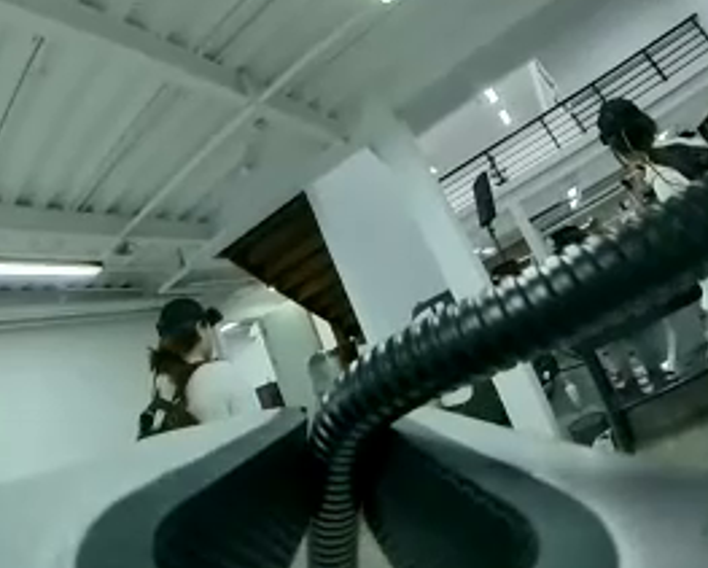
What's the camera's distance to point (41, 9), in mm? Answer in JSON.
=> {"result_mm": 1091}
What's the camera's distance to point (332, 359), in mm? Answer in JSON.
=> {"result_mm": 4438}
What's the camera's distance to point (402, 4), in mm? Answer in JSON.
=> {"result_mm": 2091}
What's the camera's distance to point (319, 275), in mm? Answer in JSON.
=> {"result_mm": 4665}
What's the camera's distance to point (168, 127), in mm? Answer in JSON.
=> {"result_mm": 2349}
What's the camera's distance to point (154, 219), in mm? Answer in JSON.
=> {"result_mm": 3318}
